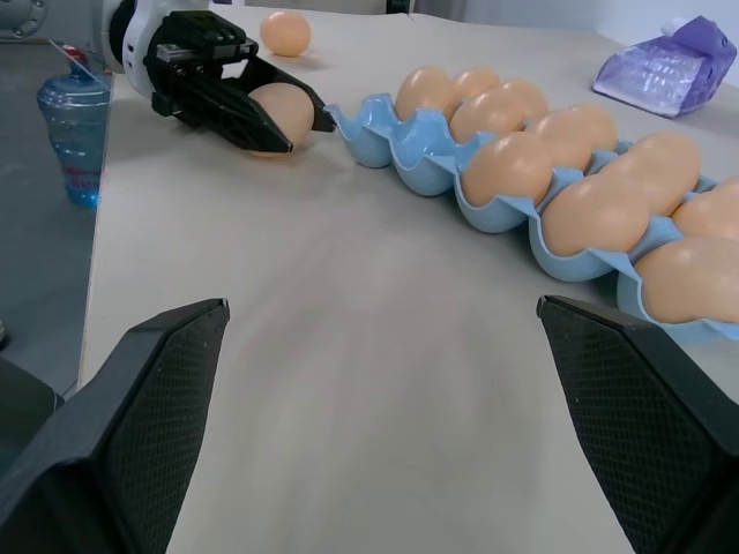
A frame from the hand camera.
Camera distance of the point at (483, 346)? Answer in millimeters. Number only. 185
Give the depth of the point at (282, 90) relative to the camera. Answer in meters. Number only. 0.279
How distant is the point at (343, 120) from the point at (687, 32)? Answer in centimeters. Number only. 43.6
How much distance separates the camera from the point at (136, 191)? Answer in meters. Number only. 0.241
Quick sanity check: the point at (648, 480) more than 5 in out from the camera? No
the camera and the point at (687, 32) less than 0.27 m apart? No
